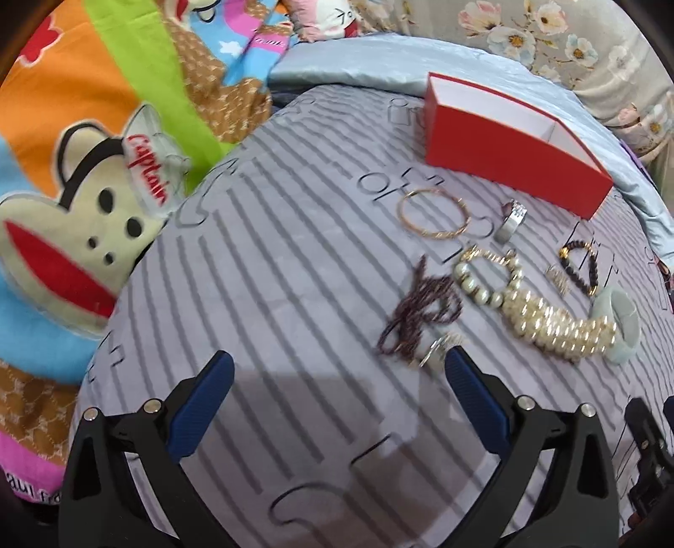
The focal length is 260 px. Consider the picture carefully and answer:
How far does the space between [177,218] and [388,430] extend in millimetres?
225

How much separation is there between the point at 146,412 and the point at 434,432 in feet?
0.420

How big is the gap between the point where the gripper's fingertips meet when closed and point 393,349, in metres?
0.032

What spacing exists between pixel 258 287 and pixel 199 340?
0.165 ft

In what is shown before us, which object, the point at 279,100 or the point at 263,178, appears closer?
the point at 263,178

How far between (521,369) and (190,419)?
17.3cm

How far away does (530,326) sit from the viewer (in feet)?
0.402

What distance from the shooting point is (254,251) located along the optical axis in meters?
0.170

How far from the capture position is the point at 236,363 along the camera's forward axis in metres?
0.130

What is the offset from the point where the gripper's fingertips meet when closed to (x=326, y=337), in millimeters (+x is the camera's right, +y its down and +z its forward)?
(-5, 0, 10)

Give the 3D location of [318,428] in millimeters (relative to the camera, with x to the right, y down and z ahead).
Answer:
(-9, 77, 113)

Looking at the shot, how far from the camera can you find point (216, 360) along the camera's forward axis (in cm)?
9.8

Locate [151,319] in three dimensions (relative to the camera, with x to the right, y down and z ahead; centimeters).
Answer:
(-12.7, 3.1, 14.2)

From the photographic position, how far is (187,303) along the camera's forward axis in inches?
5.85

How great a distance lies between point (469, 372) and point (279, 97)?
1.764 ft

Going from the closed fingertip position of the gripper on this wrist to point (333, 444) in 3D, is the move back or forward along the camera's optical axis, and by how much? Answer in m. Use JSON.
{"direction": "back", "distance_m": 0.022}

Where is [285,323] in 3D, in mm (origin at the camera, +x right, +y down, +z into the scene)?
(-29, 28, 144)

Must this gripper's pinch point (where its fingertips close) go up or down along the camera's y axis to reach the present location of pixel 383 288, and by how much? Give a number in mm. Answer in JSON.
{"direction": "up", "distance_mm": 26}

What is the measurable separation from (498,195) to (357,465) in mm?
247

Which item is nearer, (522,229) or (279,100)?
(522,229)

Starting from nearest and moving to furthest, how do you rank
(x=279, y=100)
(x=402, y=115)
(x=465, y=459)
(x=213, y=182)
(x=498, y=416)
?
1. (x=498, y=416)
2. (x=465, y=459)
3. (x=213, y=182)
4. (x=402, y=115)
5. (x=279, y=100)

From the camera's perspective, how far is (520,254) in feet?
0.556

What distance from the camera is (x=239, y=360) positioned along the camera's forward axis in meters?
0.131

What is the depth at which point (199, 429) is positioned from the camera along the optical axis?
0.234 ft

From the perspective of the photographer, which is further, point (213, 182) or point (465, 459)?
point (213, 182)

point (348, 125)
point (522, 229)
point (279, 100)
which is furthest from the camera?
point (279, 100)

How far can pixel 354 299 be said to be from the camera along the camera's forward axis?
15.3 cm
